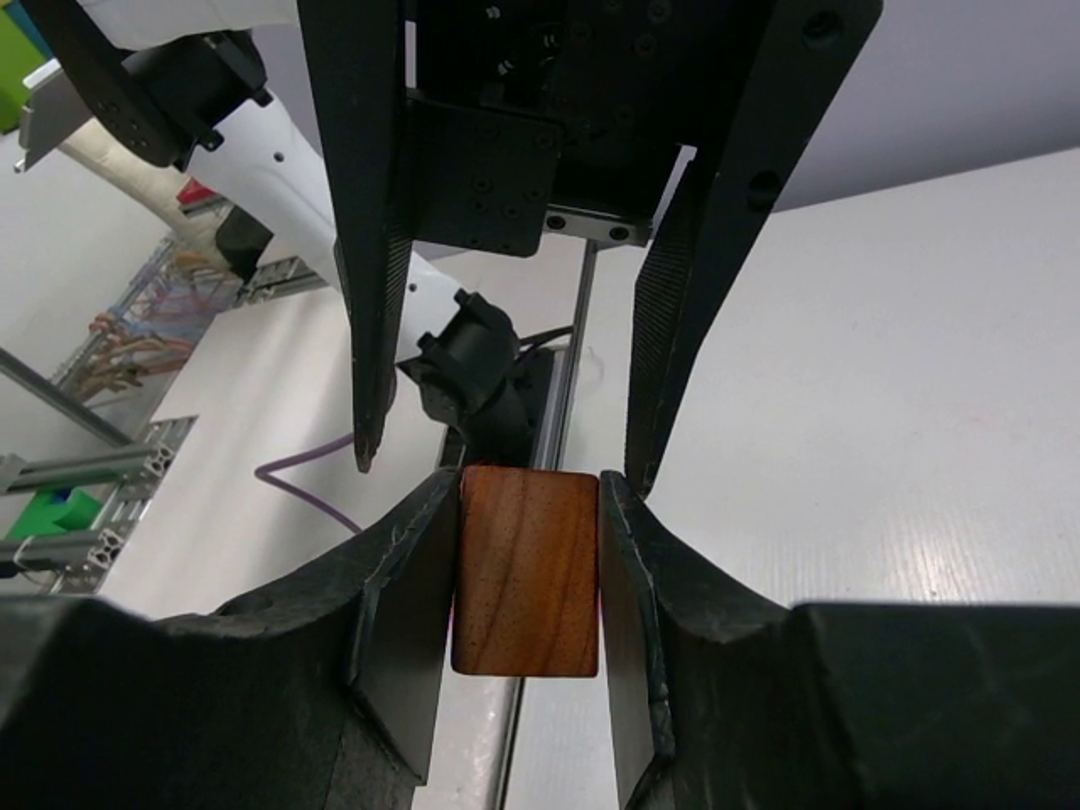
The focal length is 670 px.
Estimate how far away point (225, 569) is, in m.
0.648
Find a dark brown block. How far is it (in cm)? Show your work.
Position in the image: (527, 616)
Edge pixels: (524, 469), (524, 675)
Apparent span = 675 - 469 = 206 px
Real span ~ 4.1 cm
Distance from the camera = focal length * real span / apparent span = 670 * 4.1 / 206 = 13.3 cm
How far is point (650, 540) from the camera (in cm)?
9.9
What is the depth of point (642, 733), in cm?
6.7
